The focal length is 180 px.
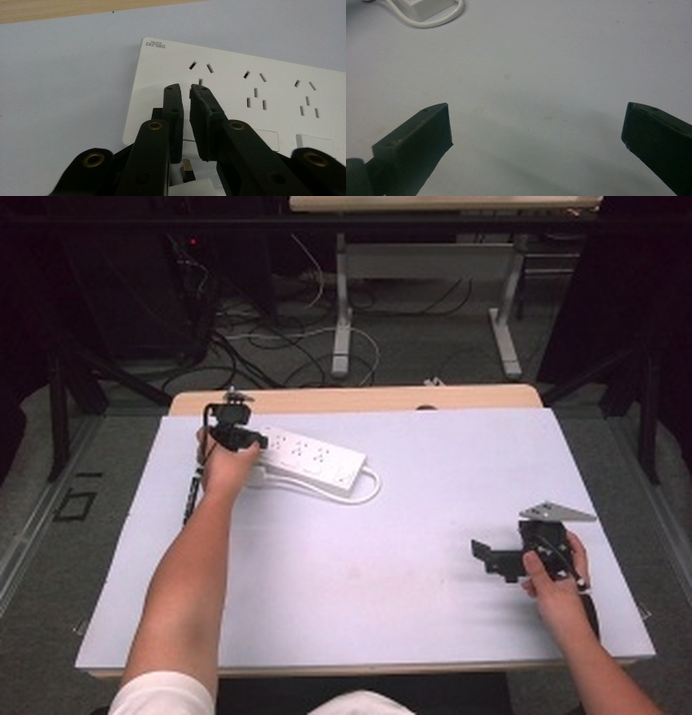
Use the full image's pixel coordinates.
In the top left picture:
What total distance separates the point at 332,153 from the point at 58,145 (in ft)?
0.642

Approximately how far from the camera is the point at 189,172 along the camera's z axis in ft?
0.378

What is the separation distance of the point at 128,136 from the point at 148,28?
0.364ft

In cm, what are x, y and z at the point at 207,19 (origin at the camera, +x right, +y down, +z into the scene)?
(3.7, -8.4, 18.8)

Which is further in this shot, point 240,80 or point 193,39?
point 193,39

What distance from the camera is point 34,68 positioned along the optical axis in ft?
0.474

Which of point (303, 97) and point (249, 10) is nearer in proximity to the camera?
point (303, 97)

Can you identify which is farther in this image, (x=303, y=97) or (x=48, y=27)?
(x=48, y=27)

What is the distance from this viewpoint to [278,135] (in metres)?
0.125

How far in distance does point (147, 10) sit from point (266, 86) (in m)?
0.134

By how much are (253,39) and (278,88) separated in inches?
2.80

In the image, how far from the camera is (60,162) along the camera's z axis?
0.123 m

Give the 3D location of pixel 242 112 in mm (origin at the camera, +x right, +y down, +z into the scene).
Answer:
(50, 10, 128)

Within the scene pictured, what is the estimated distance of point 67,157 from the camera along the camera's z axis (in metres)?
0.125

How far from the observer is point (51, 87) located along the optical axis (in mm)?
141

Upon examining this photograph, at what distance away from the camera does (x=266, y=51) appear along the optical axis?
18.2cm

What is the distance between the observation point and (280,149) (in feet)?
0.399
